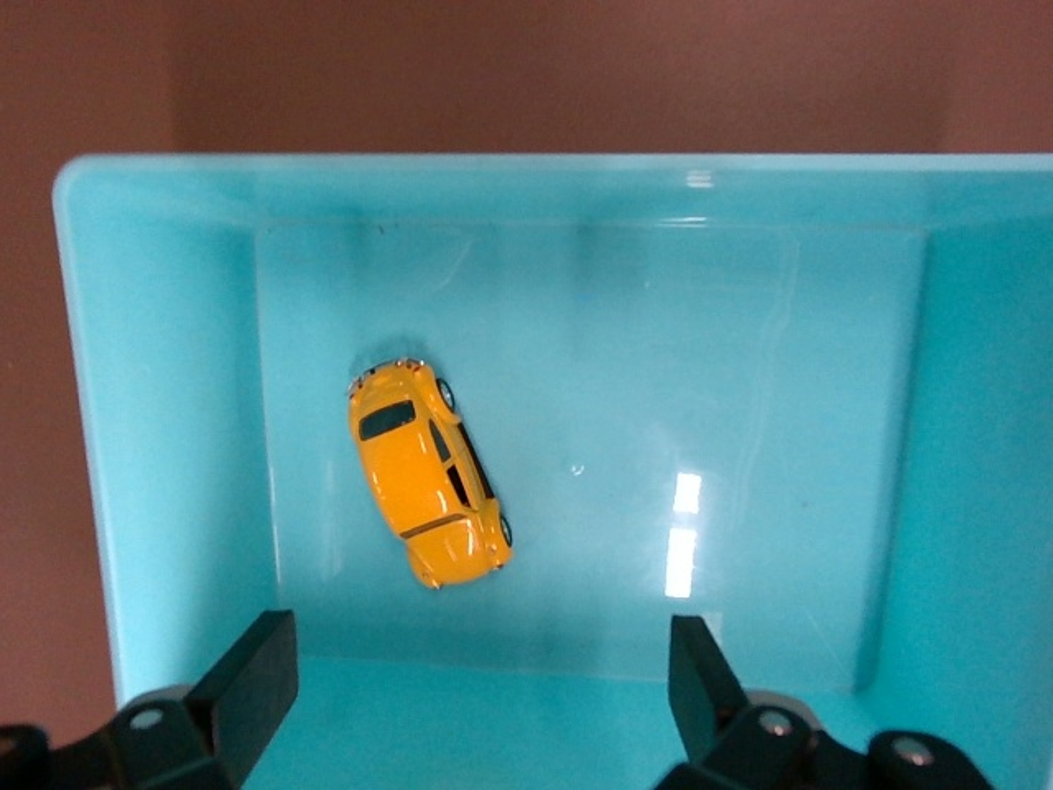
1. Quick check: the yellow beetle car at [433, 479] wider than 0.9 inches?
Yes
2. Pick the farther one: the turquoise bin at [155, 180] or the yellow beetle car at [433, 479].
The yellow beetle car
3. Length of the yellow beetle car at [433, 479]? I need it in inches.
4.1 inches
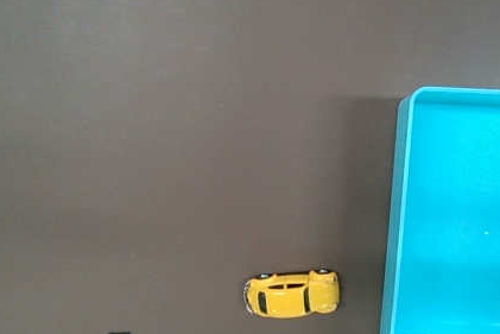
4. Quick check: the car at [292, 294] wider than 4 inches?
No
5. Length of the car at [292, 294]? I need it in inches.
4.3 inches
